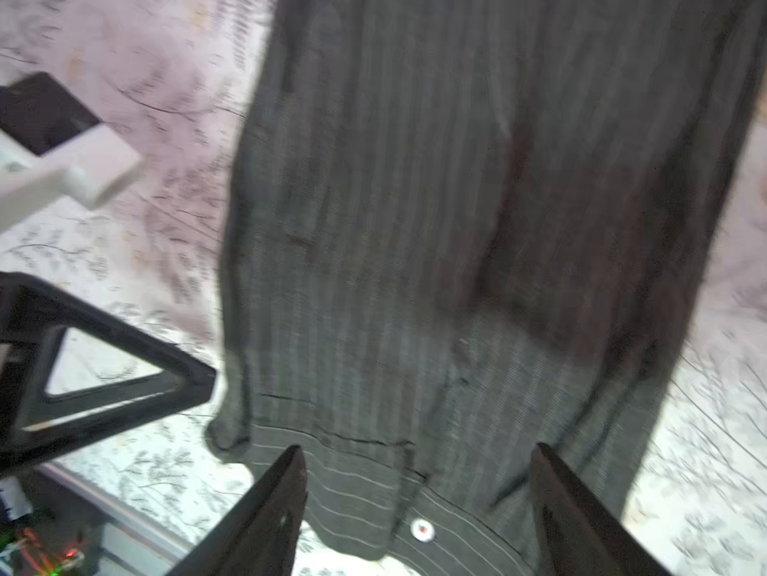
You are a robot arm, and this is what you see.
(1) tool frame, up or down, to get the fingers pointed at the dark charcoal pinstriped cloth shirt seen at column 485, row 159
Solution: Up
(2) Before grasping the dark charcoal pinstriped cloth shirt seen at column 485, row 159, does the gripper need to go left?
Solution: No
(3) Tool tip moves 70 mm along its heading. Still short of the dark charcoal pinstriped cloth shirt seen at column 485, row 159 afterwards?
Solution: Yes
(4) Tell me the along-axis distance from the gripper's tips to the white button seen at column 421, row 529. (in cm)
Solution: 4.4 cm
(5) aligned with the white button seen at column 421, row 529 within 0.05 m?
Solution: No
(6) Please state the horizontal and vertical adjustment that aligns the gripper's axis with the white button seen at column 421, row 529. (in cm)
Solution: 0.3 cm to the right, then 11.5 cm down
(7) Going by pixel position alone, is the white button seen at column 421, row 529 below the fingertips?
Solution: Yes
